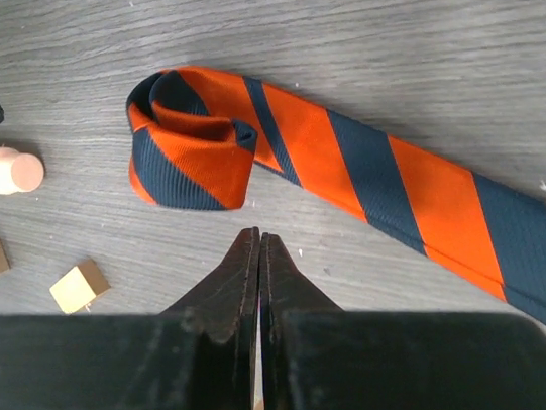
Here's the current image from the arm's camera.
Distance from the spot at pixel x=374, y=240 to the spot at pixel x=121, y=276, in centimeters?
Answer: 18 centimeters
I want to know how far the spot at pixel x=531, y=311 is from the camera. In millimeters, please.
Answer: 163 millimeters
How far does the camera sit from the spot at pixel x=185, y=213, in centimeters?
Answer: 24 centimeters
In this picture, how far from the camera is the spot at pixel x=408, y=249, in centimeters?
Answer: 18 centimeters
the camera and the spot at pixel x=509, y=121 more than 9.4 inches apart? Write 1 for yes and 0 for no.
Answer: 0
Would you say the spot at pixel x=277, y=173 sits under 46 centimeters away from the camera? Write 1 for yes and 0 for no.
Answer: 1
